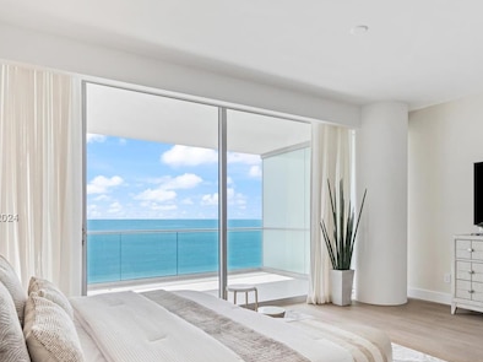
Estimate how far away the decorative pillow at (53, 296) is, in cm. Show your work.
Edge pixels: (28, 286), (73, 309)
Physical size ≈ 25.6 cm
Apparent size = √((73 − 28)² + (309 − 286)²) = 51 px
Focal length ≈ 380 px
Distance from the camera = focal length × physical size ÷ apparent size = 380 × 25.6 ÷ 51 = 190.7 cm
